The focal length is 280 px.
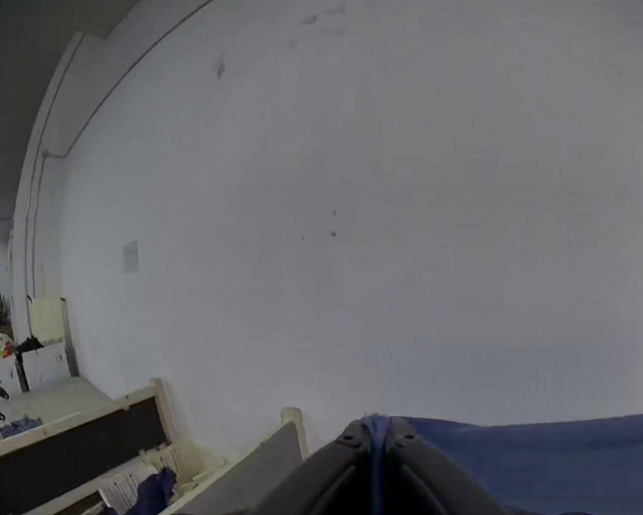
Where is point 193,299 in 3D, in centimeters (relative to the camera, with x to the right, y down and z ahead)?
(-54.3, 15.5, 111.9)

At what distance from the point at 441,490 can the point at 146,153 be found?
182.2 centimetres

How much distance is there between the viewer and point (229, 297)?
1012 mm

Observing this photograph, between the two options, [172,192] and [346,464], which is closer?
[346,464]

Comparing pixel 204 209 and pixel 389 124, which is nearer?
pixel 389 124

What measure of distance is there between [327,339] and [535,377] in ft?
1.976

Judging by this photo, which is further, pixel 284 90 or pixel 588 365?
pixel 284 90

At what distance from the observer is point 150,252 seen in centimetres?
130.4

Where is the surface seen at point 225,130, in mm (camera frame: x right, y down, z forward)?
(-399, -516, 1059)

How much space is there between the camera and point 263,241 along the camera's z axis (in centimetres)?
93.7

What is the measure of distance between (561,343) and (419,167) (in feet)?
1.948

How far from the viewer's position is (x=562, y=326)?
50.8cm

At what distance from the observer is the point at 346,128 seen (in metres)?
0.807

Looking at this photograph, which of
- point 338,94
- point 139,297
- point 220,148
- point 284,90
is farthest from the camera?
point 139,297

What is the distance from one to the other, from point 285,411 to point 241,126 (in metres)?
1.040

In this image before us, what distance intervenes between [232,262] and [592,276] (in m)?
1.114

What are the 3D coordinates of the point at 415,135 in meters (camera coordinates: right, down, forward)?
(0.240, -0.344, 0.709)

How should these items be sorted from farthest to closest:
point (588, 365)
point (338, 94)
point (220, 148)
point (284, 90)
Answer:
1. point (220, 148)
2. point (284, 90)
3. point (338, 94)
4. point (588, 365)

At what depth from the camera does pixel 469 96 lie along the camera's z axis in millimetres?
636

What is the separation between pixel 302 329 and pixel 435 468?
0.821m

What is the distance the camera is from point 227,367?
1.021 meters

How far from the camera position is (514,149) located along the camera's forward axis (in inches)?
22.92

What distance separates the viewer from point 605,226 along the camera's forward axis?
0.459m
